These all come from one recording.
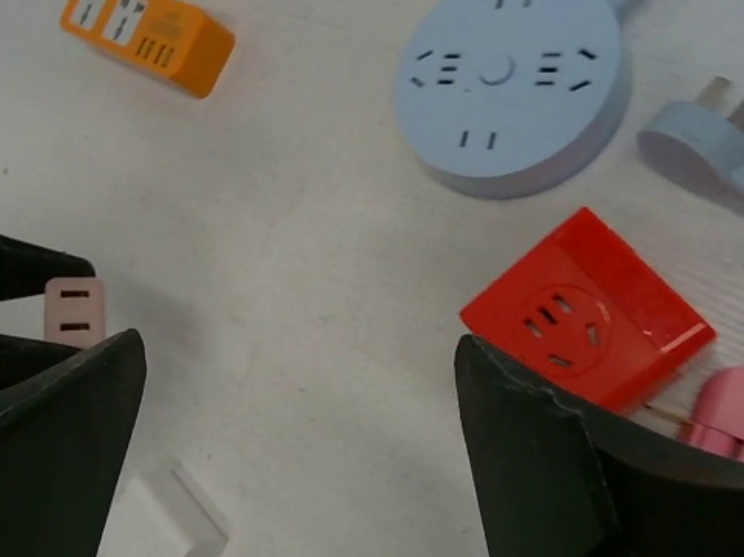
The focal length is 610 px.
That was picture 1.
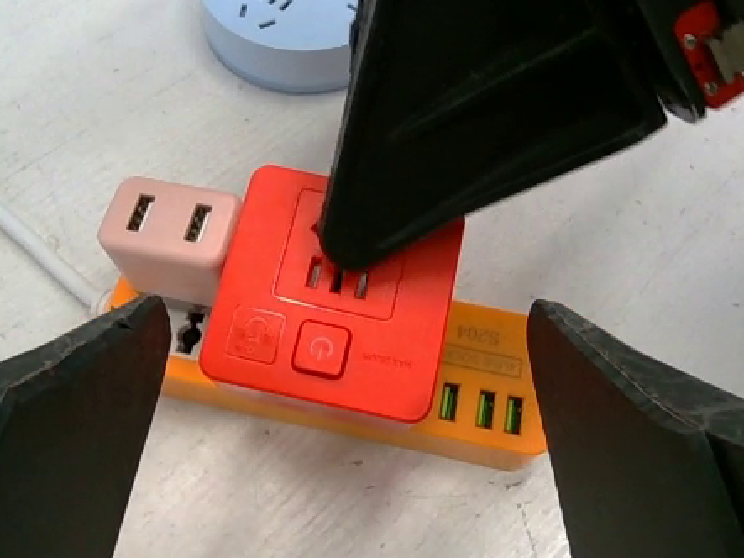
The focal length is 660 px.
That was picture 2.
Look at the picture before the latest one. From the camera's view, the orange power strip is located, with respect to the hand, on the left.
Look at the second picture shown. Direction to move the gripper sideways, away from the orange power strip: left.
